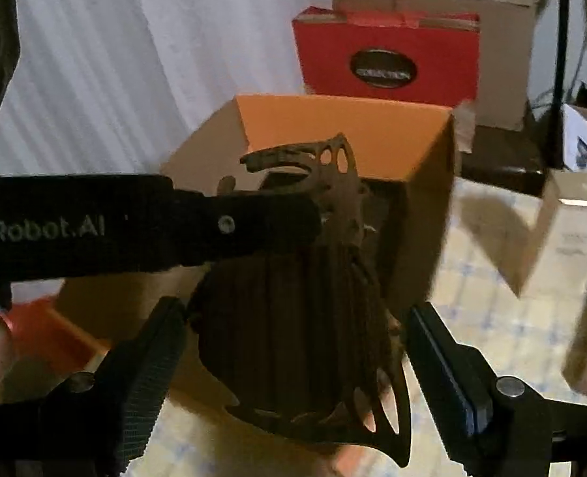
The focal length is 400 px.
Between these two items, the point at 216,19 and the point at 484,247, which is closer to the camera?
the point at 484,247

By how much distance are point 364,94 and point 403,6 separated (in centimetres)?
17.5

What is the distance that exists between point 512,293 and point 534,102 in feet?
2.92

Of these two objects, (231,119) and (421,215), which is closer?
(421,215)

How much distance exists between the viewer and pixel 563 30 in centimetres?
61.4

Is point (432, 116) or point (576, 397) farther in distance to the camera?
point (432, 116)

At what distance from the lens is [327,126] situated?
0.39 m

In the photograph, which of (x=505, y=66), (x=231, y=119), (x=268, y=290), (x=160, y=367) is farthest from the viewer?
(x=505, y=66)

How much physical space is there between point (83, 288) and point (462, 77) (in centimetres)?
59.5

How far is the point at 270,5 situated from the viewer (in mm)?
483

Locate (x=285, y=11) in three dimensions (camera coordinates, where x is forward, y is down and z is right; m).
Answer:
(0.501, -0.317, -0.012)

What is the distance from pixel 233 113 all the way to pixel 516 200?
1.029 feet

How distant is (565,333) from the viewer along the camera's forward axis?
0.26m

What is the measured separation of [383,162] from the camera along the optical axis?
0.39 m

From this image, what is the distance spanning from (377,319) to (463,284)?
0.741 feet

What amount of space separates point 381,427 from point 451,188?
0.674ft

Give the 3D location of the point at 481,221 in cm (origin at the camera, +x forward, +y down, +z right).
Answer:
(35.3, -1.3, 17.8)

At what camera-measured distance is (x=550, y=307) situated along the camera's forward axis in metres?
0.28

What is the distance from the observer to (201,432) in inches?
10.83

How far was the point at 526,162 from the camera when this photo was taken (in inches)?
24.61

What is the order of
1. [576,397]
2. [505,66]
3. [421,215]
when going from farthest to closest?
[505,66], [421,215], [576,397]

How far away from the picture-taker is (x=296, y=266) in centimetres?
13.2

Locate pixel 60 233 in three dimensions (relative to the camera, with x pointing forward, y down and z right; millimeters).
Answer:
(61, 0, -40)
